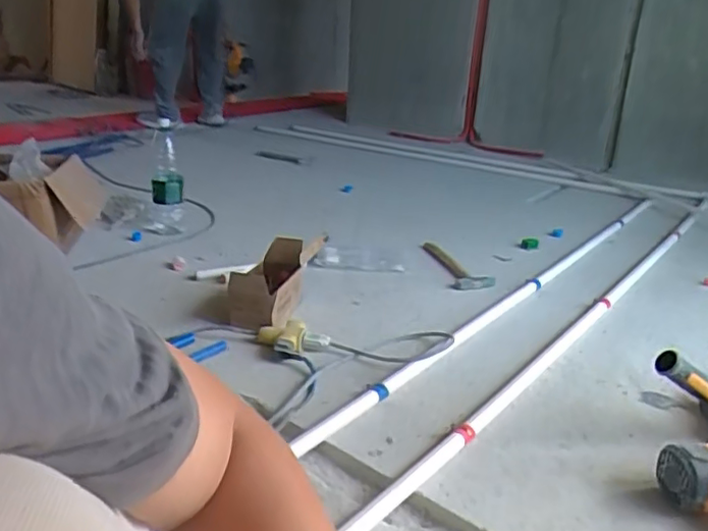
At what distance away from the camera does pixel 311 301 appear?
1.43 meters

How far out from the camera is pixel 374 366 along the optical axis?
1.14m

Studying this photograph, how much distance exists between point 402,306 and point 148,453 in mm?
1177

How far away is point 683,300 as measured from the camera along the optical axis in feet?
4.99

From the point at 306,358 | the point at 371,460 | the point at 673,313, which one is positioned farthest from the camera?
the point at 673,313

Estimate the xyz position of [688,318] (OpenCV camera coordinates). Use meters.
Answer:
(0.759, 0.121, 1.419)

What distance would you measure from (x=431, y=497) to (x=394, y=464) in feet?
0.27

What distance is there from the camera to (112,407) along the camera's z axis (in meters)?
0.21

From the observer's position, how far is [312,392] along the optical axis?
1.06m

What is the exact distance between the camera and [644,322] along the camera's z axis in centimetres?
137.0

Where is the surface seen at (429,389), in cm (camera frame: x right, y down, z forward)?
(13.1, 21.5, 108.0)

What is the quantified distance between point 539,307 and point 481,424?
1.675ft

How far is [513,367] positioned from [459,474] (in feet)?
1.09

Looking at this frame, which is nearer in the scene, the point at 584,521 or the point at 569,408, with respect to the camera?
the point at 584,521

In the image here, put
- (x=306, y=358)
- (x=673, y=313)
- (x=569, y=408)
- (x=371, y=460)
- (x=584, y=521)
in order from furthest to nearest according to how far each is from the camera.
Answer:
1. (x=673, y=313)
2. (x=306, y=358)
3. (x=569, y=408)
4. (x=371, y=460)
5. (x=584, y=521)

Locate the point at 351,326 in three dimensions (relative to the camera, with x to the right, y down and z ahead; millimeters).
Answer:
(-4, 130, 1328)

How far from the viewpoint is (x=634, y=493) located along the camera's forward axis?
0.85 metres

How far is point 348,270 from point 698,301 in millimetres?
867

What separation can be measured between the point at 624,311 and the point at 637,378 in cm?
31.1

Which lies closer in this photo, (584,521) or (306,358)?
(584,521)

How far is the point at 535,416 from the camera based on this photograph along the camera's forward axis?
1009 millimetres

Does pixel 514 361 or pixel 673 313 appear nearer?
pixel 514 361

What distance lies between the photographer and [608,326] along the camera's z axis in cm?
131.9
